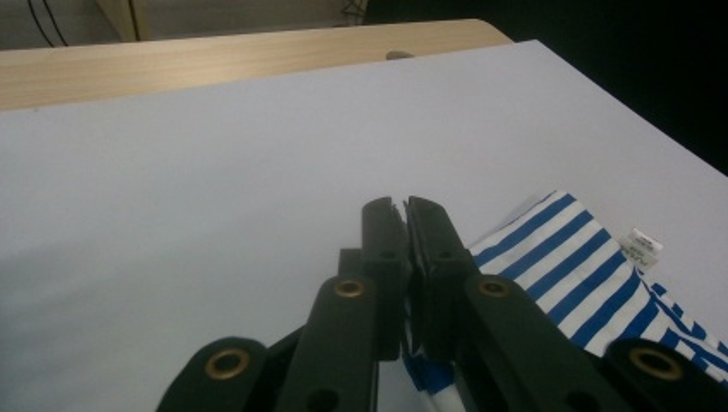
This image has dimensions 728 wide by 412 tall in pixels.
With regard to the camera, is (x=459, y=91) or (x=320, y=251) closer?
(x=320, y=251)

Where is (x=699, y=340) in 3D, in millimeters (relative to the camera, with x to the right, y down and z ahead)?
(233, 94, 258)

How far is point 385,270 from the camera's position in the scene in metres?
0.080

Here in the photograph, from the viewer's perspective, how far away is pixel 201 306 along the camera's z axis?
190 mm

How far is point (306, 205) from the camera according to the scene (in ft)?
0.814

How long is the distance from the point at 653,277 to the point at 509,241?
13.1 centimetres

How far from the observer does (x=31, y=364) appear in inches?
6.19

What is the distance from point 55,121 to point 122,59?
110 mm

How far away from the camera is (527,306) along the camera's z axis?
0.216ft

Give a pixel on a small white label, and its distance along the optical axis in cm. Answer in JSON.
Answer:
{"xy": [643, 248], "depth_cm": 28.9}

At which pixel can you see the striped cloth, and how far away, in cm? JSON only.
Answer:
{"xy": [576, 265], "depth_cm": 26.8}

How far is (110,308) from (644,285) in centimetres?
33.5

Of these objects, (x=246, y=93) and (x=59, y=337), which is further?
(x=246, y=93)

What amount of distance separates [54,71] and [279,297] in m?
0.264

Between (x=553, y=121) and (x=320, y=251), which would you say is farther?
(x=553, y=121)

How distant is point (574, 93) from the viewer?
0.465 metres

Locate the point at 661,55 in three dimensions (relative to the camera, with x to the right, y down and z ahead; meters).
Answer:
(0.623, -0.315, 0.775)

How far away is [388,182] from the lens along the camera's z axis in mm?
281

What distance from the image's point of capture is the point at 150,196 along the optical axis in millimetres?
221
